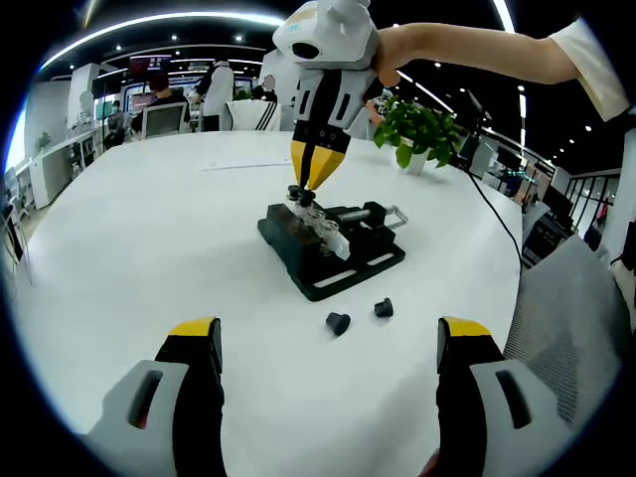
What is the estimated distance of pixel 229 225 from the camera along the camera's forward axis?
260 mm

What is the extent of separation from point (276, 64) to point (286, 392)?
5.445 meters

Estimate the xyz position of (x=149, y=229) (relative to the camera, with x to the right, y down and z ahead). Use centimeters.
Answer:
(-23.9, -0.3, 21.3)

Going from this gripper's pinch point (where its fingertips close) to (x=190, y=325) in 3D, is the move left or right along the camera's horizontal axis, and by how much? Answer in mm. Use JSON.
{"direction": "left", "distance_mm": 71}

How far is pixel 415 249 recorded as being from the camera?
29.5cm

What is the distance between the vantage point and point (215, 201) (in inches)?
12.10

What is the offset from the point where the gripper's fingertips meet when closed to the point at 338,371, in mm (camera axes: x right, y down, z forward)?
(6, 45, 16)

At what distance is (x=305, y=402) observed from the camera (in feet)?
0.348

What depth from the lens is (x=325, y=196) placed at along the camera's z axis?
1.304ft

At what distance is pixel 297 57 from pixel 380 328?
0.250 m

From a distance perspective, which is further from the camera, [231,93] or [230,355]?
[231,93]

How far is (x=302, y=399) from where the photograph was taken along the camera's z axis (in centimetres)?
10.8

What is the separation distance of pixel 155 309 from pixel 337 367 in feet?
0.532

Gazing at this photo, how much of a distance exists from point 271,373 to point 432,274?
227 mm

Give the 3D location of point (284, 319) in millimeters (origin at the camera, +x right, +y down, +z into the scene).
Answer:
(-34, 74, 163)

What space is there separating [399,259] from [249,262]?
183 mm

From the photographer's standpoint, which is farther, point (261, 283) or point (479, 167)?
point (479, 167)

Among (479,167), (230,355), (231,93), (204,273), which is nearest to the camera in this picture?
(230,355)

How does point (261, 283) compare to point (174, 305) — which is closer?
point (174, 305)

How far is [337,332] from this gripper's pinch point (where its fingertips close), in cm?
4.8

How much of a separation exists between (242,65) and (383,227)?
660.0 cm

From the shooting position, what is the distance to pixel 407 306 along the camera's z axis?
0.649ft

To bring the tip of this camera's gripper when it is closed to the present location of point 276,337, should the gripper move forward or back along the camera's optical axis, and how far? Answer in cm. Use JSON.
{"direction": "forward", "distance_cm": 3.2}

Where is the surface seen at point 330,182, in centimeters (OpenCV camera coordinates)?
(1.2, -11.2, 47.0)

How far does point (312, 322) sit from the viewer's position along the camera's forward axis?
0.167 m

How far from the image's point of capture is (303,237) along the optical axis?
19.5 centimetres

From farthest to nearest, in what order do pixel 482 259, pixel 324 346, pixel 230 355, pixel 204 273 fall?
pixel 482 259, pixel 204 273, pixel 324 346, pixel 230 355
